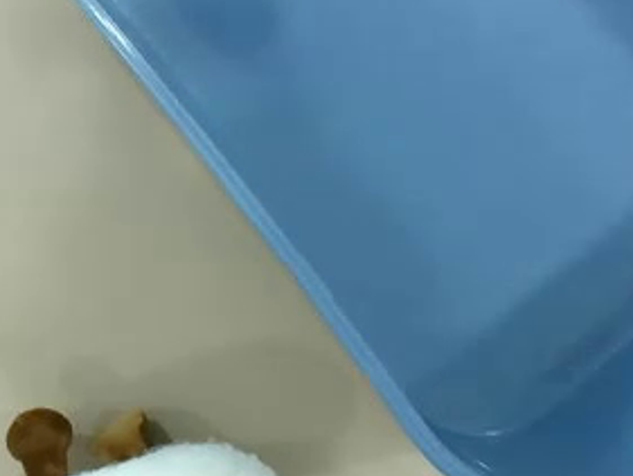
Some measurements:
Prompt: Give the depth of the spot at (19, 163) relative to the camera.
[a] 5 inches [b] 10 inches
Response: b

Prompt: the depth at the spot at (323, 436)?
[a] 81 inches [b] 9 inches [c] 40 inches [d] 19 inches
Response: b

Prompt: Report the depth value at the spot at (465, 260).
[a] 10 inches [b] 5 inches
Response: a

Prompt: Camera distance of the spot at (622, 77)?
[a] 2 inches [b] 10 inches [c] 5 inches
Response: b

